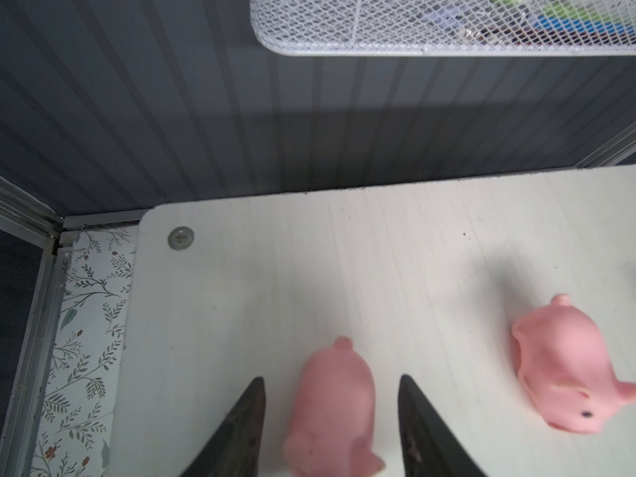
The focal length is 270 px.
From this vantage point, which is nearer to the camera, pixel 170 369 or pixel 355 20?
pixel 170 369

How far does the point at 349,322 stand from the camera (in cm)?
12.4

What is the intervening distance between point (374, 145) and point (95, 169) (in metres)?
0.456

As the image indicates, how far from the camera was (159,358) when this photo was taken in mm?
114

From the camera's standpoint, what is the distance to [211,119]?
385mm

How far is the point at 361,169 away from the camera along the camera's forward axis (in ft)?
1.764

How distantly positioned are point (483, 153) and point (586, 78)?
0.178m

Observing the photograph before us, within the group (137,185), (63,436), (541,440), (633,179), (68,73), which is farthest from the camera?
(137,185)

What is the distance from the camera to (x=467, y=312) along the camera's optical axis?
0.128 m

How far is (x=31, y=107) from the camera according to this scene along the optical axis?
1.107 feet

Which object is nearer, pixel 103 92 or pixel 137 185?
pixel 103 92

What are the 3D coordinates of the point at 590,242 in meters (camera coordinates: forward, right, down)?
(0.148, 0.159, 0.002)

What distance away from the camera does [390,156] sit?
51.4cm

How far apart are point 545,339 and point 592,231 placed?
0.306ft

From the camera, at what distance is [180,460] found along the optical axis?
0.331ft

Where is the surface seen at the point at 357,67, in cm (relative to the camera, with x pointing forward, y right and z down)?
(34.9, 5.3, -20.9)

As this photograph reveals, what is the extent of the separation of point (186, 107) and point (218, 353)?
13.78 inches

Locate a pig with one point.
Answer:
(335, 404)
